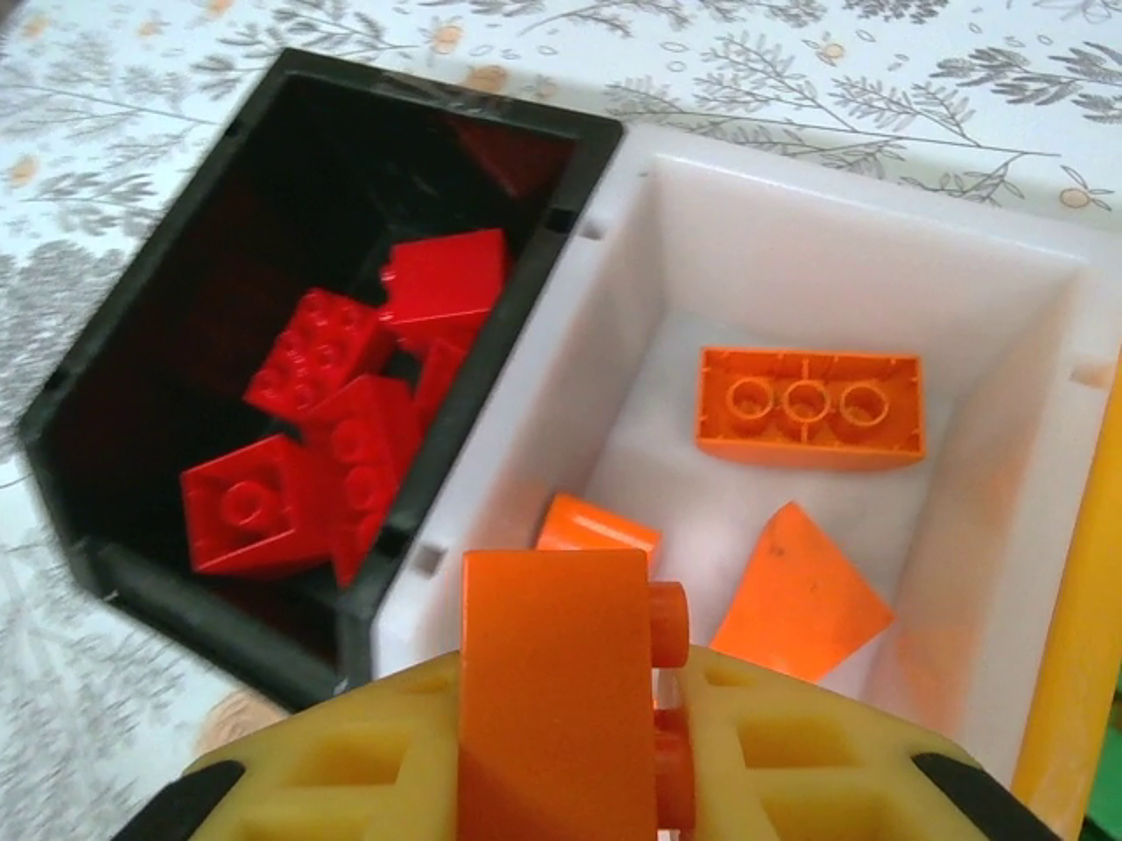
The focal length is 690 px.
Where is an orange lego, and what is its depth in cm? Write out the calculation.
Position in the image: (553, 666)
Edges: (460, 692), (651, 692)
Apparent size = 651 - 460 = 191 px
Physical size ≈ 2.0 cm
Distance = focal length · physical size / apparent size = 690 · 2.0 / 191 = 7.2 cm
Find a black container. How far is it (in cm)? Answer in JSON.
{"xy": [193, 298], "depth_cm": 20.8}
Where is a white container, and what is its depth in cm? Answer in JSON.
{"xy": [842, 246], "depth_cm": 17.4}
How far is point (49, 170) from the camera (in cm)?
33.4
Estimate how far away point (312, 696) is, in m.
0.178
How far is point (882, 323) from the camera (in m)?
0.194
